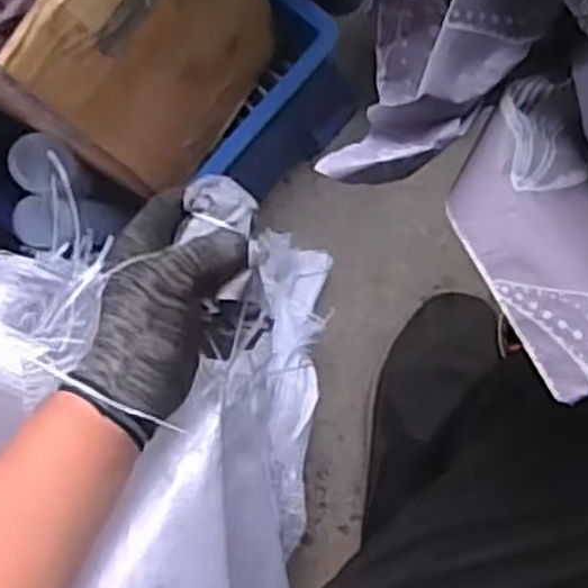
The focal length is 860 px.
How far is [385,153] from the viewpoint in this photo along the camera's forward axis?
1.058 feet

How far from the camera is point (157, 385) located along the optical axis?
20.58 inches

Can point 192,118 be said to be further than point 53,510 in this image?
Yes

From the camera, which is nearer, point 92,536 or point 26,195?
point 92,536

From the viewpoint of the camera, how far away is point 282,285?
783 mm

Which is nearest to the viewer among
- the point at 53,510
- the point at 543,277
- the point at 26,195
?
the point at 543,277

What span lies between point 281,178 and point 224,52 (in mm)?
169

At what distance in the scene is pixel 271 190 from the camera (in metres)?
0.850

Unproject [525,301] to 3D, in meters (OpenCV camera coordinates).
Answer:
(0.083, 0.003, 0.300)

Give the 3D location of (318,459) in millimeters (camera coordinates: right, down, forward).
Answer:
(24, 156, 805)

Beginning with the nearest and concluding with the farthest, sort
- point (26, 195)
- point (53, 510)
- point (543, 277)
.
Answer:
point (543, 277) < point (53, 510) < point (26, 195)

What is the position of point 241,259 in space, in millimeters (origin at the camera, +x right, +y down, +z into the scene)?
(-31, -21, 541)

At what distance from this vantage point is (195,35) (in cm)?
67.5

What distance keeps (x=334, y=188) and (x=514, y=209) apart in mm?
534

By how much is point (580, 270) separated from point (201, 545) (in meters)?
0.333

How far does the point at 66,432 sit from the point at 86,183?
0.965 feet

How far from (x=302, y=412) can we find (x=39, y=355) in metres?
0.257

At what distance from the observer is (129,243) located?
55.2 centimetres

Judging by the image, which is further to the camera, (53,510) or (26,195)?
(26,195)

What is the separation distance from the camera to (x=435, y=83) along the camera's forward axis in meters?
0.313

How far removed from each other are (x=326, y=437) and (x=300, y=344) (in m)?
0.119

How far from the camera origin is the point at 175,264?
52.1cm

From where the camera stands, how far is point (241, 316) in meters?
0.558
